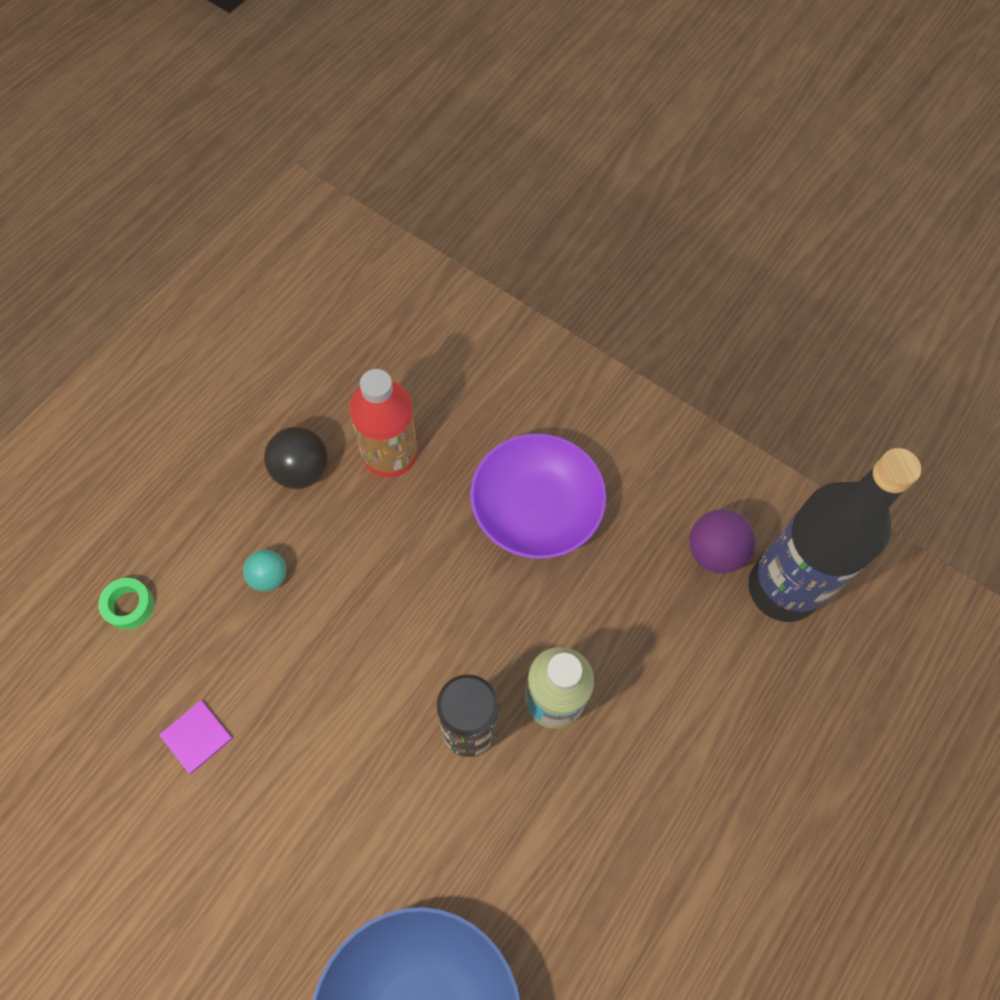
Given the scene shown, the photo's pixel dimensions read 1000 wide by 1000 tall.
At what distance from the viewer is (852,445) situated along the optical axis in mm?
1863

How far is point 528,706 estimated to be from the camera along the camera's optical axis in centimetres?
92.1

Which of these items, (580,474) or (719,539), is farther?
(580,474)

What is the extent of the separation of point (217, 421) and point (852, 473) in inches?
49.87

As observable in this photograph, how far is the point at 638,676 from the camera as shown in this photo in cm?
95.8

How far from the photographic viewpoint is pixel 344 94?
219.3 cm

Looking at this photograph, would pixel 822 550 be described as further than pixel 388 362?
No

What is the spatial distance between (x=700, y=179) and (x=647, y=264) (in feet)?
0.877

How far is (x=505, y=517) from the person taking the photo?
1018 mm

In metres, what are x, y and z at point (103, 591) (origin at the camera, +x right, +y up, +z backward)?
(-0.402, -0.093, -0.962)

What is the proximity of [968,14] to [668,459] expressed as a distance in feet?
6.473

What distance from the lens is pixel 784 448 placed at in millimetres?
1857

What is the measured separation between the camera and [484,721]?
80.5 cm

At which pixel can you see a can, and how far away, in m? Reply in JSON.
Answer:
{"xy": [468, 714], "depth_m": 0.807}

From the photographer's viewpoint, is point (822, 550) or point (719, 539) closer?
point (822, 550)

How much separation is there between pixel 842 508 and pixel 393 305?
1.914 feet

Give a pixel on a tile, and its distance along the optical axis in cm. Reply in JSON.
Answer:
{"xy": [196, 737], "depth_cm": 92.0}

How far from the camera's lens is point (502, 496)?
1.028 m

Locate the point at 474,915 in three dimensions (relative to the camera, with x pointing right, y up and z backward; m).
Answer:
(-0.023, -0.380, -0.869)
